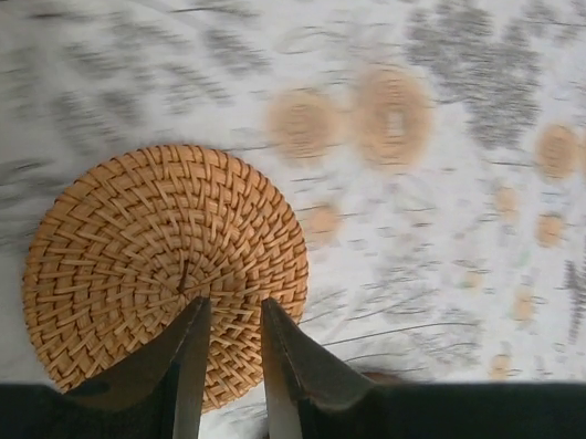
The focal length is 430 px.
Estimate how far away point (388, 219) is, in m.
0.183
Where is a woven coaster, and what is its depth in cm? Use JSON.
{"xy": [164, 227], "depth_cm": 13.7}
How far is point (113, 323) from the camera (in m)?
0.136
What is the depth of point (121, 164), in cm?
13.5
